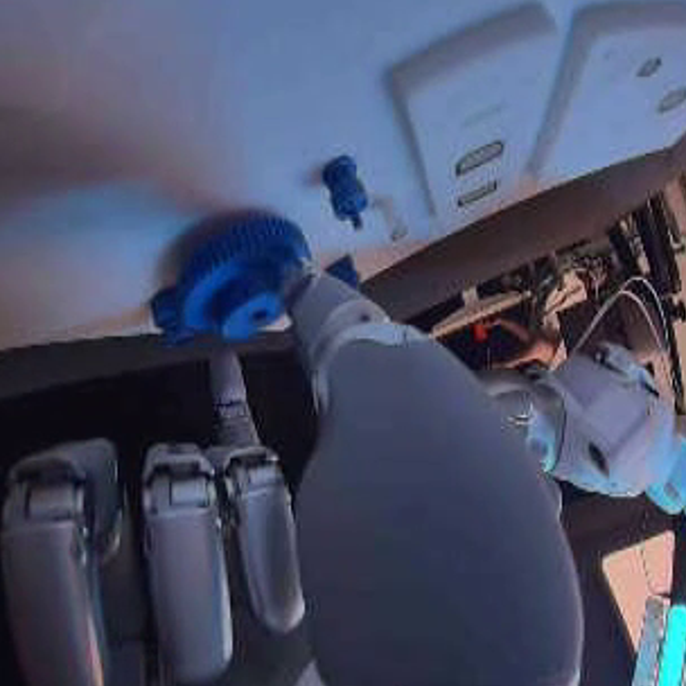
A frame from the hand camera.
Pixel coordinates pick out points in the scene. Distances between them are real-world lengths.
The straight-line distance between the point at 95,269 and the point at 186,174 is 1.8 inches.
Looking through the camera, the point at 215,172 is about 3.4 inches away.
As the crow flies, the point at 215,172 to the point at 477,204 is 5.8 inches.
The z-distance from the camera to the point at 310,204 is 5.0 inches.
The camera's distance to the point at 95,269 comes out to 3.5 inches.
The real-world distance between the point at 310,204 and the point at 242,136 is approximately 2.0 inches.
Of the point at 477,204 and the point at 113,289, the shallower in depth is the point at 113,289.
